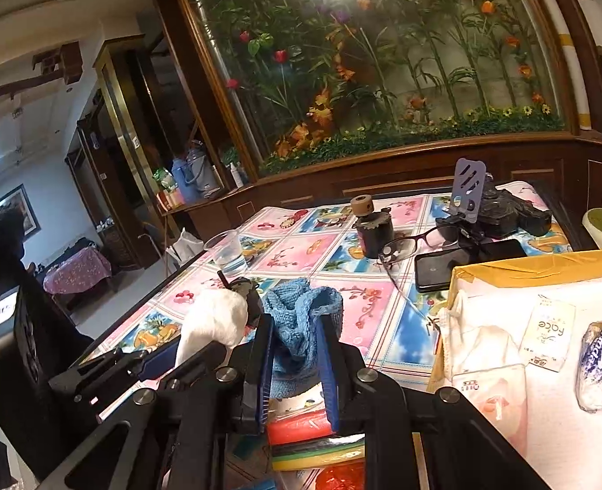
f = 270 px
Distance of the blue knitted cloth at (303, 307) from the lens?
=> Roughly 0.13 metres
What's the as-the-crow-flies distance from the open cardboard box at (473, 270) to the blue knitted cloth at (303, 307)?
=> Roughly 0.22 metres
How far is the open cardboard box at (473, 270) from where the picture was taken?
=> Roughly 0.25 metres
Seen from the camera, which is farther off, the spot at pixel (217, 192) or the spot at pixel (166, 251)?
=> The spot at pixel (166, 251)
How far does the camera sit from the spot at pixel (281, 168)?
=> Roughly 1.58 metres
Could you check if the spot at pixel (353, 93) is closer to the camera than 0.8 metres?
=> No
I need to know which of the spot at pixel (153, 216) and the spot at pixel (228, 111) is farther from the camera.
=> The spot at pixel (153, 216)
